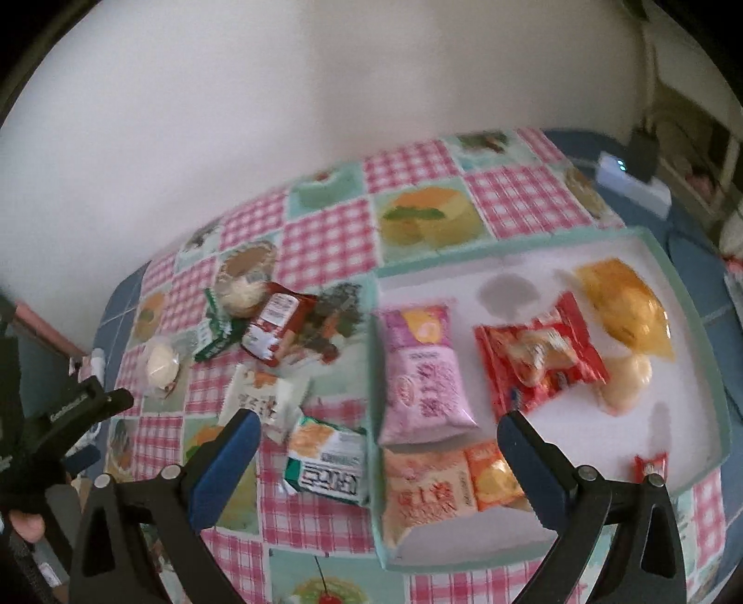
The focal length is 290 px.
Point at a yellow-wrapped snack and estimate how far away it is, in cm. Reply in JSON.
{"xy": [599, 279], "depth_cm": 16.6}
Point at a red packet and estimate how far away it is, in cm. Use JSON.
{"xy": [530, 361], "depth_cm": 15.9}
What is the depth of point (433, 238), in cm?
28.1
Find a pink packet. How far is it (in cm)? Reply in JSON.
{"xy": [426, 401], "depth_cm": 16.9}
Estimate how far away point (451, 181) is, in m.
0.314
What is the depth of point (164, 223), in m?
0.460
